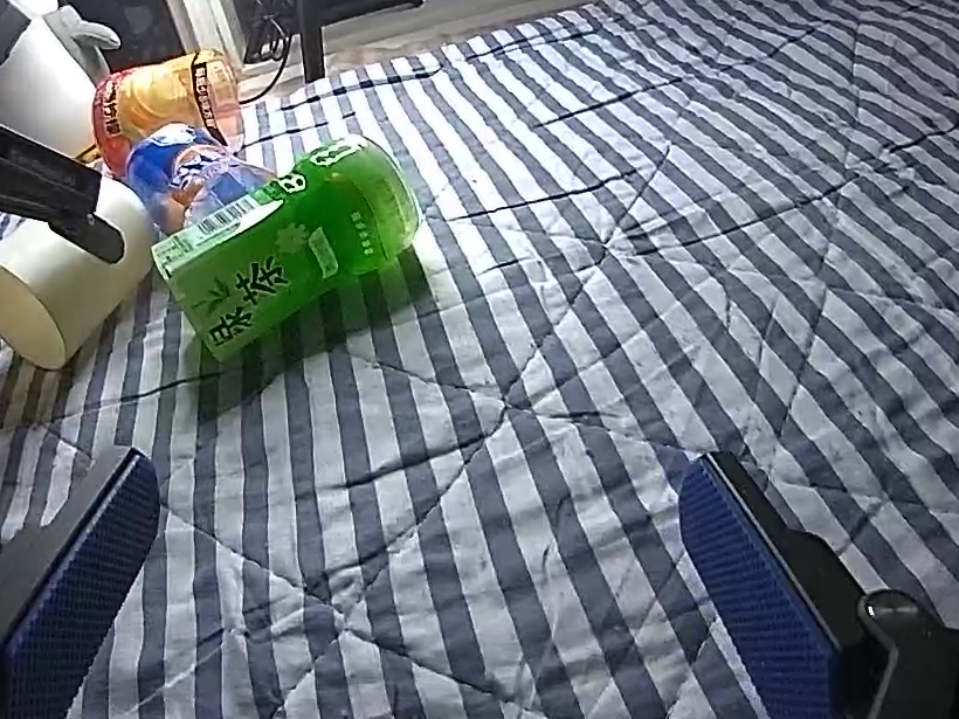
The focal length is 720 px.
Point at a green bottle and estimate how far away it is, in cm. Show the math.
Location: (338, 220)
Opposite edges: (182, 308), (401, 177)
Span in pixels = √((401 − 182)² + (308 − 177)²) = 255 px
Physical span ≈ 11.6 cm
Distance = focal length × physical span ÷ span in pixels = 720 × 11.6 ÷ 255 = 32.8 cm
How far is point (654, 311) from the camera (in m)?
0.292
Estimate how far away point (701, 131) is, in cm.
39.8
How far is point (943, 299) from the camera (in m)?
0.246
